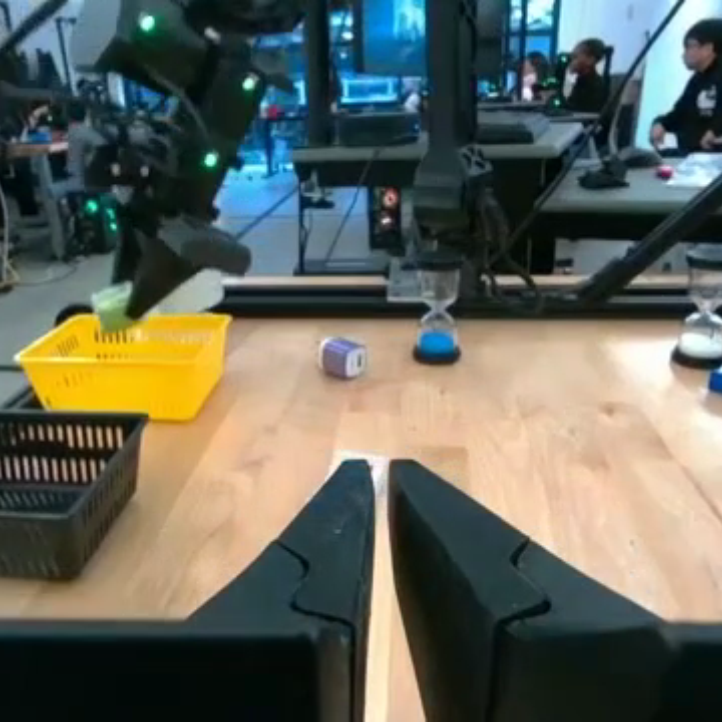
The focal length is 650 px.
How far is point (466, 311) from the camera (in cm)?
71.8
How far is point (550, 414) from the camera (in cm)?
50.5
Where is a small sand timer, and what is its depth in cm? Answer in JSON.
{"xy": [716, 261], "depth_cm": 53.5}
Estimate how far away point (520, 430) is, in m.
0.484
